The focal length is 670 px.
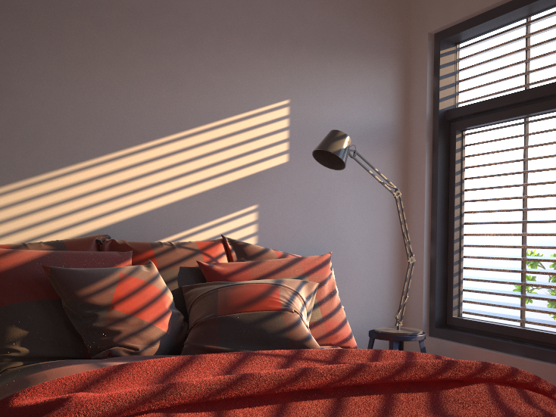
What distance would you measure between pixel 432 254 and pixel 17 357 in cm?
259

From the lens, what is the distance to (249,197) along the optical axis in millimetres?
3971

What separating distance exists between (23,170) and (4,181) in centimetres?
11

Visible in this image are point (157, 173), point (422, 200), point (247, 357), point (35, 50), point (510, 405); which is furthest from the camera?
point (422, 200)

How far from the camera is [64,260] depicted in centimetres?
301

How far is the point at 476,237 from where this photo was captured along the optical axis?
13.4ft

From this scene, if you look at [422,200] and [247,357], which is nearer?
[247,357]

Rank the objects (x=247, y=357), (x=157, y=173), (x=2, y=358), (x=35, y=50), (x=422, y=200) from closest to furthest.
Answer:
(x=247, y=357)
(x=2, y=358)
(x=35, y=50)
(x=157, y=173)
(x=422, y=200)

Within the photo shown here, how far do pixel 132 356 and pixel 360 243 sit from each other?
2042 millimetres

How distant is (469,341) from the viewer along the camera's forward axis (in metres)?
3.90

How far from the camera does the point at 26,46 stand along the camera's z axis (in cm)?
349

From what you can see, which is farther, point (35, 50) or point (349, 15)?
point (349, 15)

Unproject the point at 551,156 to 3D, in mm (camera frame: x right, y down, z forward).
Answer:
(1459, -279, 3566)

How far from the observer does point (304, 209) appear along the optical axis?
4.12 m

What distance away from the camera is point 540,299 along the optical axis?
11.7 ft

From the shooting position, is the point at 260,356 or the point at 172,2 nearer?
the point at 260,356

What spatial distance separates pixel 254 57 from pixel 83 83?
3.30 feet

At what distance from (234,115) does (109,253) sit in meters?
1.18

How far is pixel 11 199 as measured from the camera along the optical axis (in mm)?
3432

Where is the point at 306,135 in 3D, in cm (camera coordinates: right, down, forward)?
(18, -44, 414)

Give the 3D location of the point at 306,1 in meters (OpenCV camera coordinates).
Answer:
(0.18, -1.26, 4.17)

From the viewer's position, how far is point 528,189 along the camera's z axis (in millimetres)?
3701

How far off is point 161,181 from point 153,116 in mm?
360
